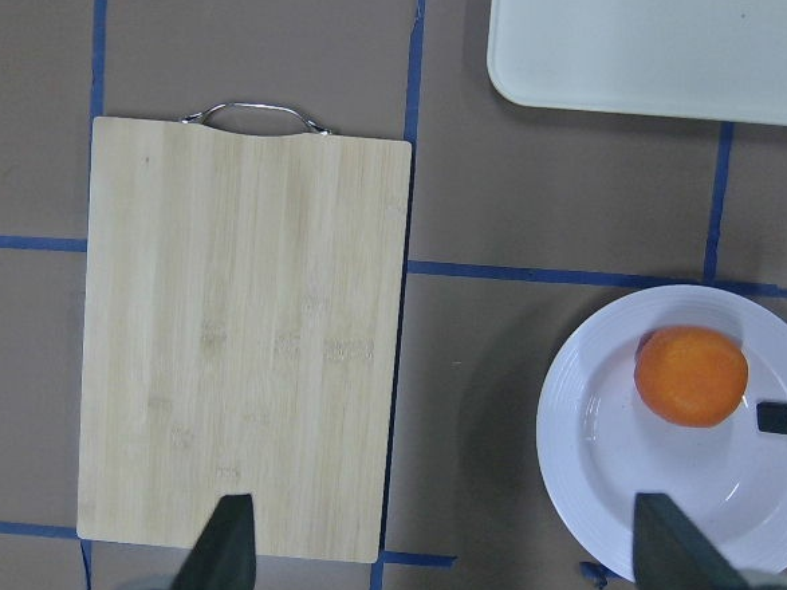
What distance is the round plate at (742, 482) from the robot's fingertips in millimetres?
437 millimetres
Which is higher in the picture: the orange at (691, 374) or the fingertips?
The orange at (691, 374)
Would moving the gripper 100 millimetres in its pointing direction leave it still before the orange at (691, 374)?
Yep
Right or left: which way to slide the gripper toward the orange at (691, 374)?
Right
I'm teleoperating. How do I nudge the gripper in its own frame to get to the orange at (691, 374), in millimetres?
Right by 201 millimetres, down by 34 millimetres, forward by 276 millimetres
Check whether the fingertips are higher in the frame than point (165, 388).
Nope
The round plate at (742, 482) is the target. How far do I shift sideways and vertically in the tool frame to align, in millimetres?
Right by 268 millimetres, down by 133 millimetres
